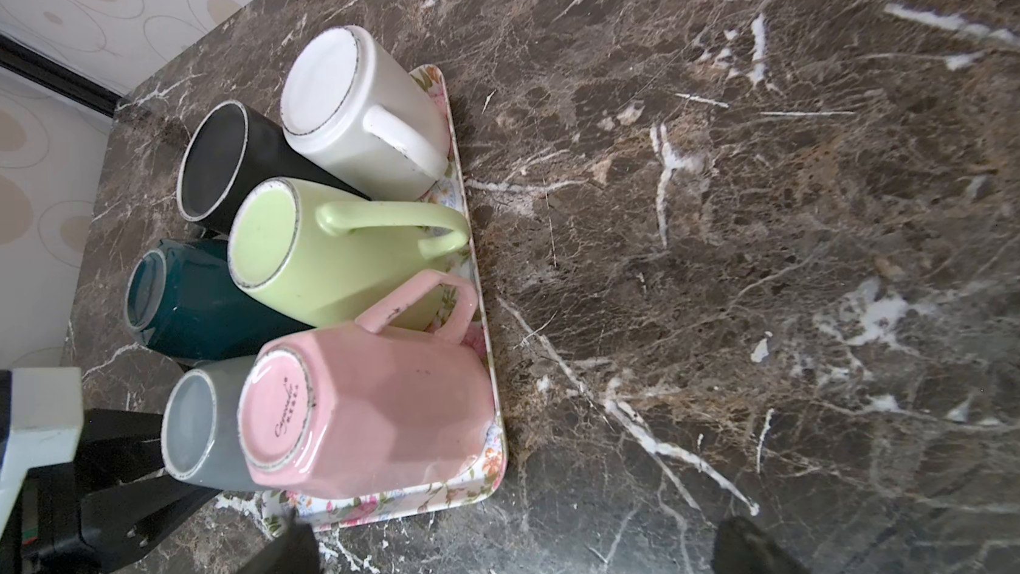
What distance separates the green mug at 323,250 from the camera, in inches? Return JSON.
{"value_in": 8.1}

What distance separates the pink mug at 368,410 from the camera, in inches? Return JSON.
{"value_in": 6.5}

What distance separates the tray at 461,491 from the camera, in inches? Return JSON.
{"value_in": 9.3}

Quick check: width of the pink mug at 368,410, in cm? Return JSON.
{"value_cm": 7.3}

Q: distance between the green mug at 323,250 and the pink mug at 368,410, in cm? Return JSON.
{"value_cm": 8.5}

